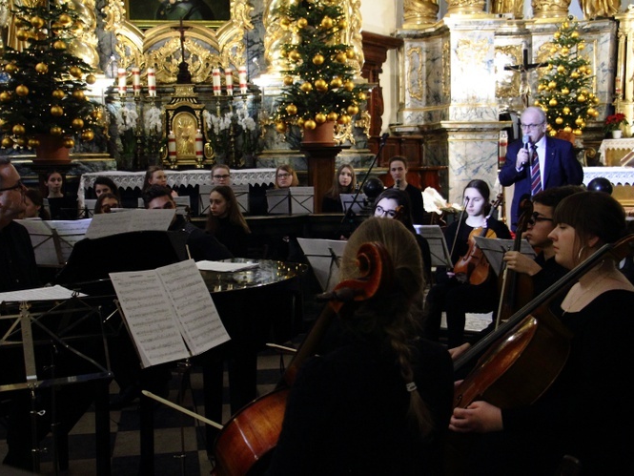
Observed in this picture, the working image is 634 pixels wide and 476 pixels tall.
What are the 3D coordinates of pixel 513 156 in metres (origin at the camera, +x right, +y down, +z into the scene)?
(1.70, -0.70, 6.52)

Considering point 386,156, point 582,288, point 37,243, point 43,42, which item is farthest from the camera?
point 386,156

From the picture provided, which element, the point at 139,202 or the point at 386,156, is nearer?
the point at 139,202

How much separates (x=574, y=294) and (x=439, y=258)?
2620 millimetres

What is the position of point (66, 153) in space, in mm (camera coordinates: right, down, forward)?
(-3344, -1132, 10122)

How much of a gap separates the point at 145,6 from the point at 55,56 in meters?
3.08

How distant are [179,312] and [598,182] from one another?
4557mm

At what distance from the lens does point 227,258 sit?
17.8ft

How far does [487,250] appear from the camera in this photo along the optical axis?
188 inches

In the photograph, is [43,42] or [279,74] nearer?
[43,42]

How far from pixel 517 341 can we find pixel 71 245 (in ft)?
11.6

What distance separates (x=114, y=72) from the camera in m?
12.0

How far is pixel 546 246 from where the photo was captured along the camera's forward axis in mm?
4185

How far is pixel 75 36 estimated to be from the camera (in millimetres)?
11452

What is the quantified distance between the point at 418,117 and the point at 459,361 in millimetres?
13828

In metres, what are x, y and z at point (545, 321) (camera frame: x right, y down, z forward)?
(0.73, 0.27, 2.42)

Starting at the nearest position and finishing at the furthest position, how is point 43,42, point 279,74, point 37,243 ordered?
point 37,243
point 43,42
point 279,74

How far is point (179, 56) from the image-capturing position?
12.2 m

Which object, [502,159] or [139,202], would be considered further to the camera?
[502,159]

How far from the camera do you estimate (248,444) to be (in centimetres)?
207

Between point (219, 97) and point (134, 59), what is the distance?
157 centimetres

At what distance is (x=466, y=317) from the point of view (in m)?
7.25

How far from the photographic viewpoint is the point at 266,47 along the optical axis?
40.1ft
